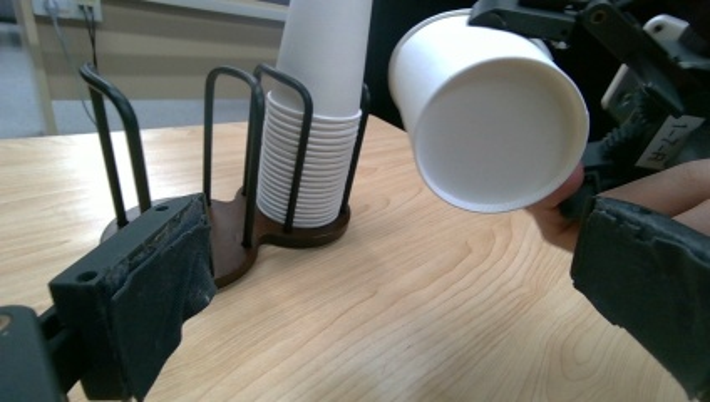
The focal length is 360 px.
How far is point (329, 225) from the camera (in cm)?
32.0
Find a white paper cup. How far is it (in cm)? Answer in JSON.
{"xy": [491, 104], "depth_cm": 11.6}
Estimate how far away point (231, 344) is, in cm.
21.4
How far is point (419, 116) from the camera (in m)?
0.116
